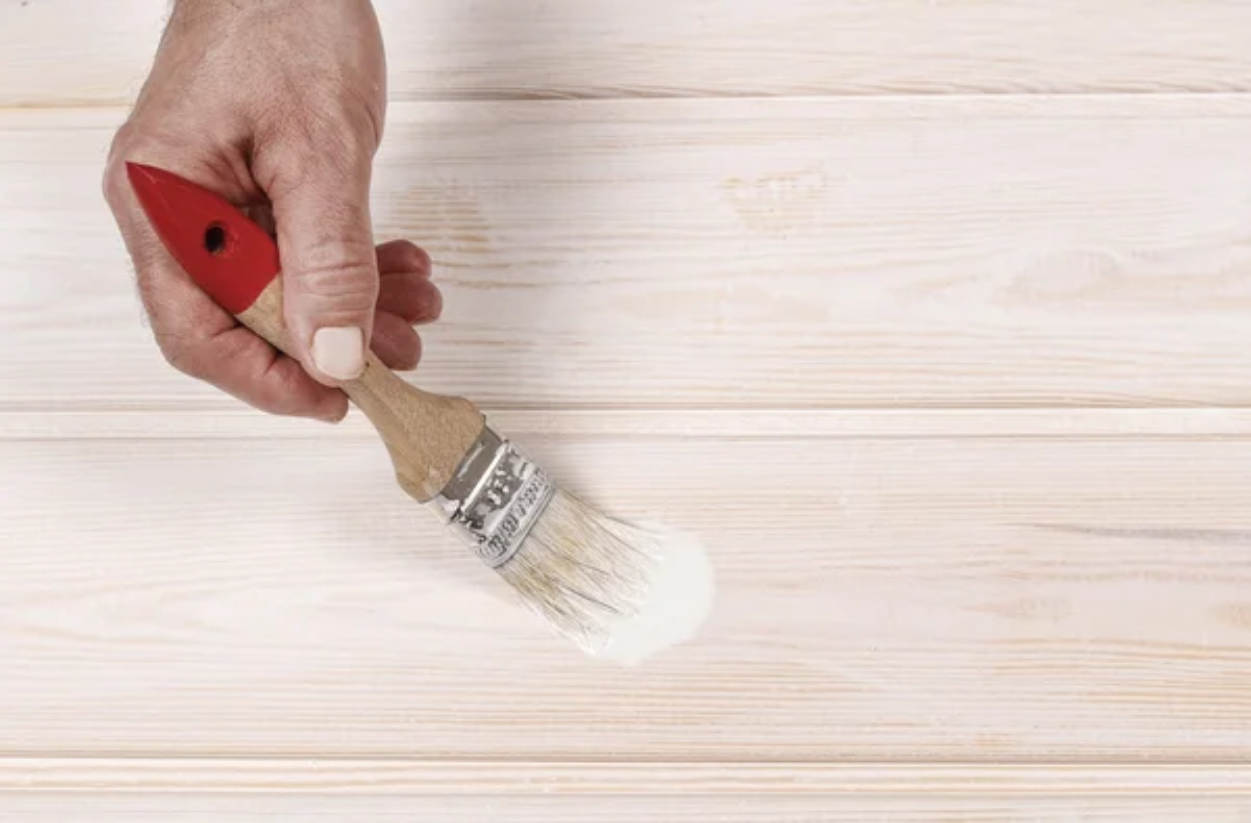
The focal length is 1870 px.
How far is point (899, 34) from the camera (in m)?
0.582
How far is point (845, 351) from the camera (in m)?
0.563
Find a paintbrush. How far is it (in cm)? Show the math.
Position in the image: (432, 438)
Endpoints: (128, 167), (670, 630)
Apparent span = sqrt((670 - 128)**2 + (630 - 167)**2) = 713 px
Real span ~ 19.5 cm
Depth = focal length * real span / apparent span = 1870 * 19.5 / 713 = 51.1 cm
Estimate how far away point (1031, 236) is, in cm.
56.9
